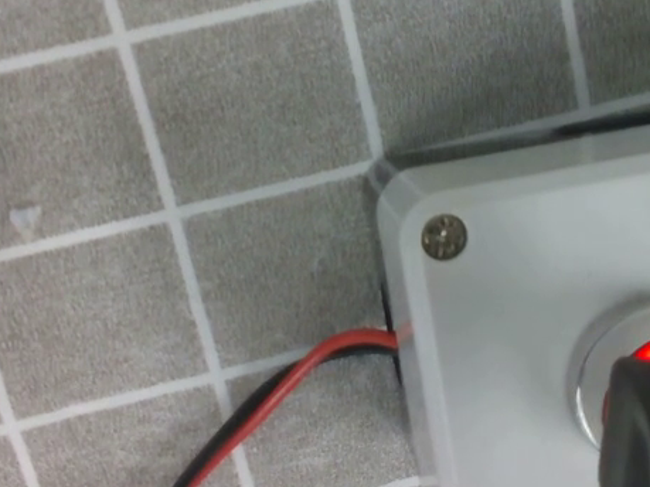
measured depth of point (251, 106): 0.187 m.
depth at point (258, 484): 0.203 m.
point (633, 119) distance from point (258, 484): 0.120 m.
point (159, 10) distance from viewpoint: 0.182 m.
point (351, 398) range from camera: 0.200 m.
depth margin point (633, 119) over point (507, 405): 0.059 m.
